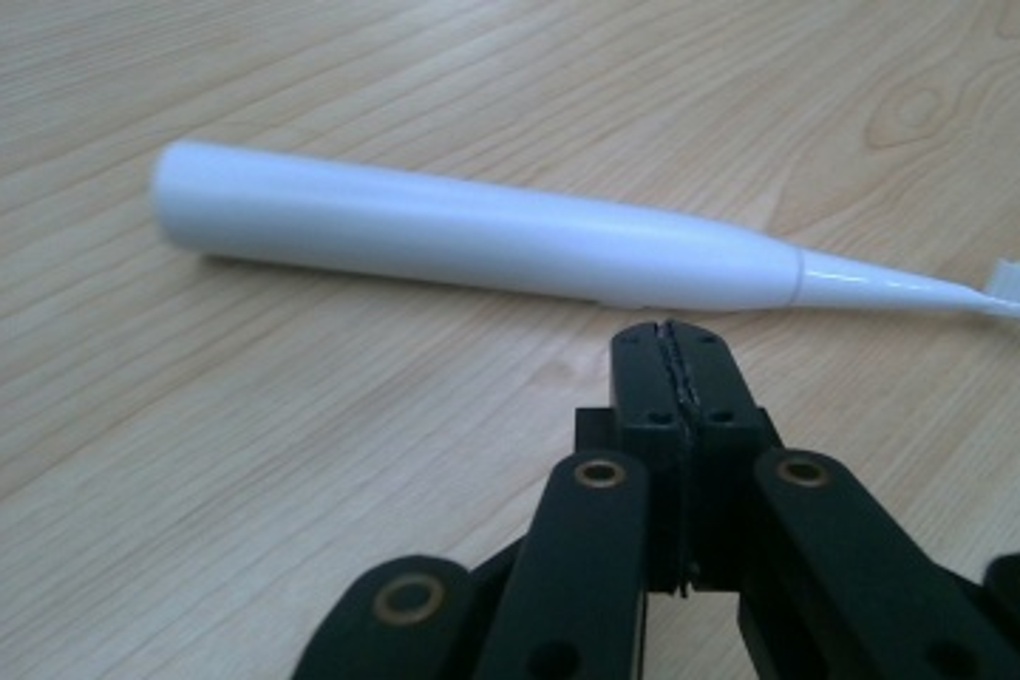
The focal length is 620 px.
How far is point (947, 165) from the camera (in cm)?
20.4
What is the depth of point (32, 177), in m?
0.148
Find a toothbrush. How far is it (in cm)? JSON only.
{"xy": [281, 208], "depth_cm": 13.3}
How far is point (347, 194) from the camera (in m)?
0.135
